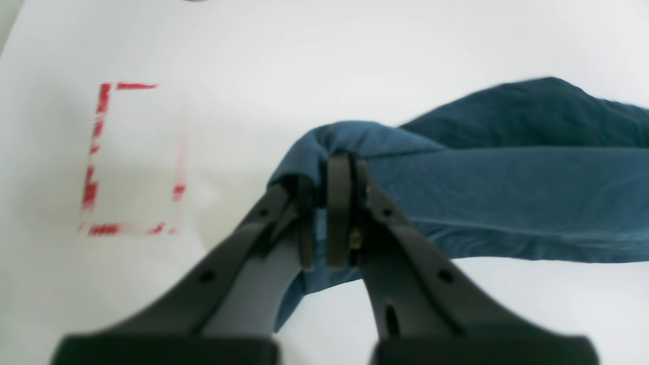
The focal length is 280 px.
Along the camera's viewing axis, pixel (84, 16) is 298 mm out.
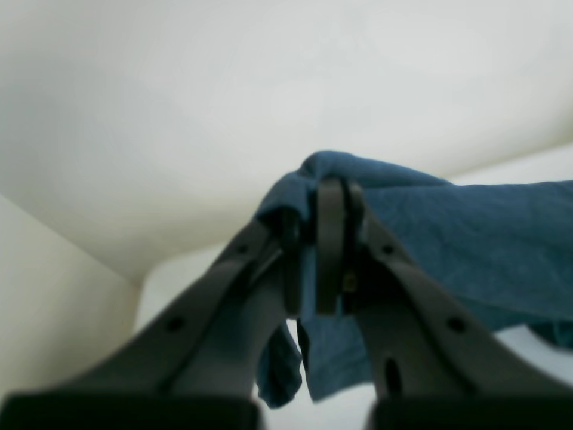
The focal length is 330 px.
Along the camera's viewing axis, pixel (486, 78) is 491 mm out.
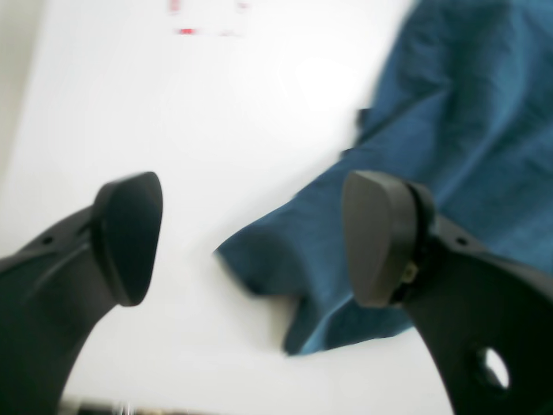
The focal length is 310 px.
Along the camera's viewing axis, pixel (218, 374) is 251 mm out.
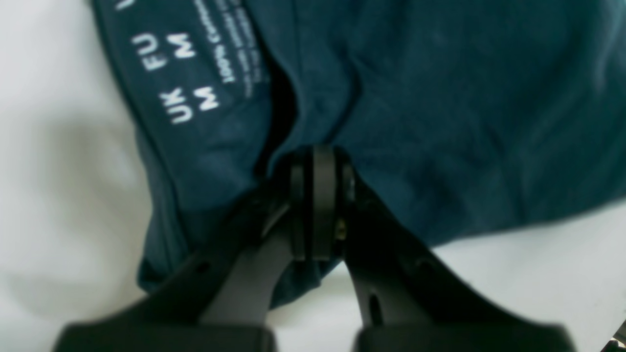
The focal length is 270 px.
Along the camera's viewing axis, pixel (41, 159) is 110 mm out.
